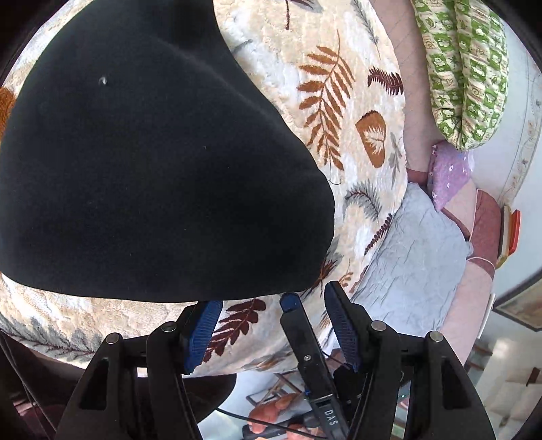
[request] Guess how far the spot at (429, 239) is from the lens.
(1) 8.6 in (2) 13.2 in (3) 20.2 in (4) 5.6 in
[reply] (3)
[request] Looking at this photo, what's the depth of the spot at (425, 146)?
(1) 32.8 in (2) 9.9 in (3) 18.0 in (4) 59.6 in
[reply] (3)
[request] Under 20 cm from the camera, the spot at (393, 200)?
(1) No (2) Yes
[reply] (1)
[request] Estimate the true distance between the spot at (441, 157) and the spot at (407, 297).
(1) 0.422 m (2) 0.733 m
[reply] (1)
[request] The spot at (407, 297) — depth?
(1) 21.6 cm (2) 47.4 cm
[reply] (2)
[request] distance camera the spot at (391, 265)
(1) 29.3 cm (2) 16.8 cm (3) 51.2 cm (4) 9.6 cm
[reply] (3)
